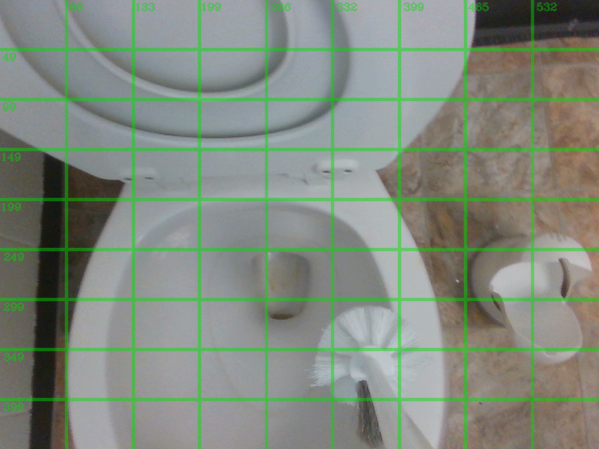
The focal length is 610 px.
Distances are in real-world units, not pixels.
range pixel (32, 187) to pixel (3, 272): 15.6 centimeters.
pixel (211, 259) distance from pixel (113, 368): 19.5 centimeters.
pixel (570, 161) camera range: 95.1 centimeters.
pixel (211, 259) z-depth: 76.0 centimeters.
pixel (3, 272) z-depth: 87.3 centimeters.
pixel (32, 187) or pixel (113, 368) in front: Pixel (113, 368).
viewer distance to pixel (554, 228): 93.6 centimeters.
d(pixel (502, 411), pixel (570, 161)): 39.4 centimeters.
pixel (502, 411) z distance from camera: 89.5 centimeters.
